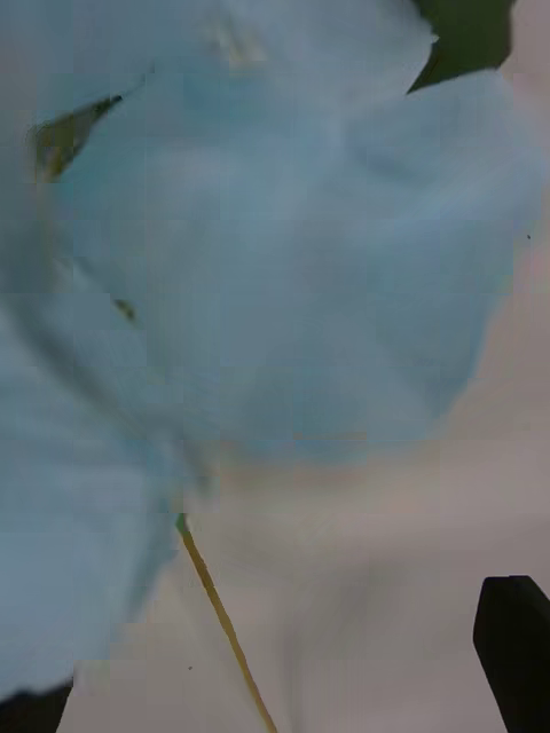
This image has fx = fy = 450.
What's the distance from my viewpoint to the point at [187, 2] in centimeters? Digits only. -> 10.0
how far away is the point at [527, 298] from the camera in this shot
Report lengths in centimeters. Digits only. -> 12.0
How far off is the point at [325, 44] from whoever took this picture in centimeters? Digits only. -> 10.8
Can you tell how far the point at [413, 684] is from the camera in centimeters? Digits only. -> 15.6
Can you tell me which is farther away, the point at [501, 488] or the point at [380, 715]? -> point at [380, 715]
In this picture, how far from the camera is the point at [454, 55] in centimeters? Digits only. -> 10.7
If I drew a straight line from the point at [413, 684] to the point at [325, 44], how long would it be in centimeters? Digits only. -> 19.9
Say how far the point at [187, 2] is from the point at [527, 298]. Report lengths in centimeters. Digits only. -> 11.0
